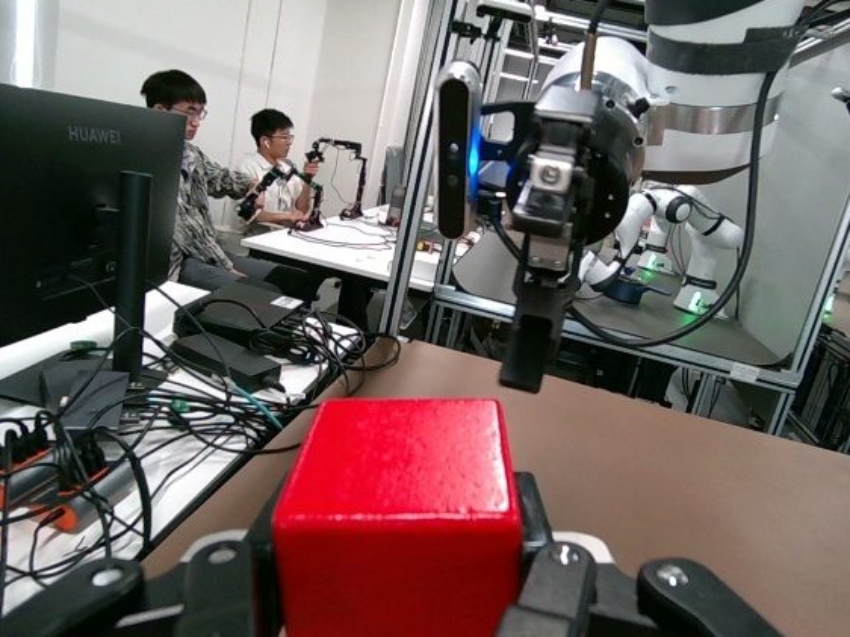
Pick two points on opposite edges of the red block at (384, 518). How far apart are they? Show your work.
Physical size ~ 4.8 cm
Endpoints: (274, 518), (519, 518)
Apparent size = 519 - 274 = 245 px
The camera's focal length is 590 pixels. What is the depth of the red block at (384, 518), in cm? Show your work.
Depth = focal length * physical size / apparent size = 590 * 4.8 / 245 = 11.6 cm
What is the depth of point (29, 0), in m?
2.280
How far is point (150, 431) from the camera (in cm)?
79.2
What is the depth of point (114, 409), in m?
0.741
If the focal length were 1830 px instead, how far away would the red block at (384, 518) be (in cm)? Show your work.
Depth = focal length * physical size / apparent size = 1830 * 4.8 / 245 = 35.9 cm
